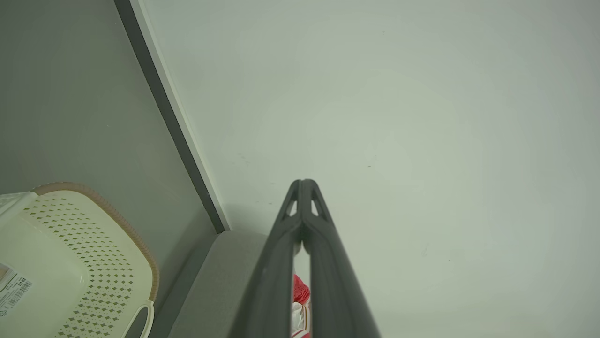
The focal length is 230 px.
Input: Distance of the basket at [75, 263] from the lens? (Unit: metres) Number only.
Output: 0.398
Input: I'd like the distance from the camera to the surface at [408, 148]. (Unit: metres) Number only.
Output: 0.645
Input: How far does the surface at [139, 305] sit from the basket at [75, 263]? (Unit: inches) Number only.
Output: 5.5
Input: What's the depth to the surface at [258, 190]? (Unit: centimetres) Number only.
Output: 76.4
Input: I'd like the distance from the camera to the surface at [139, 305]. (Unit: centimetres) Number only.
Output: 43.7
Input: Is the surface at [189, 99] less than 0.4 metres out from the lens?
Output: nope
